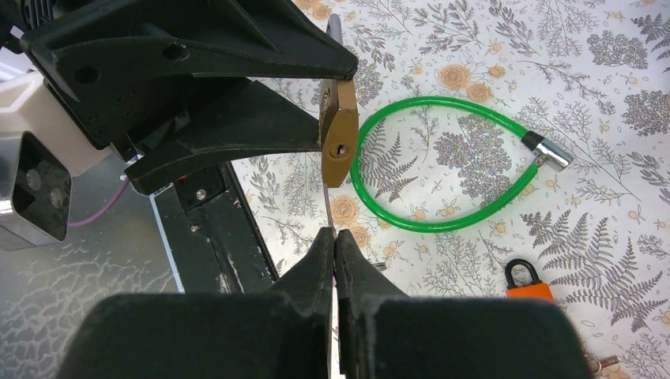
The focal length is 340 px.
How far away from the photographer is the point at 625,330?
1.151 ft

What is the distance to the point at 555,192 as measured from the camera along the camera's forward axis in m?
0.401

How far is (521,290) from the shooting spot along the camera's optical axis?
0.364 meters

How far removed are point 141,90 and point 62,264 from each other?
19.97 inches

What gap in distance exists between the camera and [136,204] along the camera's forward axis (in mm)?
521

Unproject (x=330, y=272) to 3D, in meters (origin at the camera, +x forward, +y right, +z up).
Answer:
(0.098, -0.002, -0.023)

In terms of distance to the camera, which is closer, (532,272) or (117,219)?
(532,272)

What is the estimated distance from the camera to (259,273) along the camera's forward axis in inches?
17.78

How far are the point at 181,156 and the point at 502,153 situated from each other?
0.376m

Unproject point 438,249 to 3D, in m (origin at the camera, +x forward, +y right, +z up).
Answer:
(0.412, 0.121, -0.068)

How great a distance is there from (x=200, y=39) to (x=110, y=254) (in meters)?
0.478

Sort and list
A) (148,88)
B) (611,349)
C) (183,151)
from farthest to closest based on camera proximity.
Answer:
1. (611,349)
2. (183,151)
3. (148,88)

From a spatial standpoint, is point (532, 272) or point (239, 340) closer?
point (239, 340)

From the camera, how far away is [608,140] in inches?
15.89

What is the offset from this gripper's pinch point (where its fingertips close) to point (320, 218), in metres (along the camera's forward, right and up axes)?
(0.305, -0.023, -0.015)

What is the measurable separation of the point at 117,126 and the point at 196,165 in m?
0.046

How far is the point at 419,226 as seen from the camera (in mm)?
413

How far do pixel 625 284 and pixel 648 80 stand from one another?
0.822 ft

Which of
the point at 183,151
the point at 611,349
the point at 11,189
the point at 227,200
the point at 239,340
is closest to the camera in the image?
the point at 239,340

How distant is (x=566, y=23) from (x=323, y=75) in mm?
463

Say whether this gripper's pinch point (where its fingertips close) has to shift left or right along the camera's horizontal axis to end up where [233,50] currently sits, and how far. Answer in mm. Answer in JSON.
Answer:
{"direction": "left", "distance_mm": 44}

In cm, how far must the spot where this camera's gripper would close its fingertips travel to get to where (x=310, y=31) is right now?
9.9

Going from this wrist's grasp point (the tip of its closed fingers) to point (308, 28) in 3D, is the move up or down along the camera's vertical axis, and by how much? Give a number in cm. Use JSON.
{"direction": "up", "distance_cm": 9.9}

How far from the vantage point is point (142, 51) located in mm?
133

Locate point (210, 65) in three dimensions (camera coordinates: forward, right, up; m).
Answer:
(0.148, -0.055, 0.056)

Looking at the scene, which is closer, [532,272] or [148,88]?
[148,88]

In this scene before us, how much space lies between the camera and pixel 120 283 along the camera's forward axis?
0.490 meters
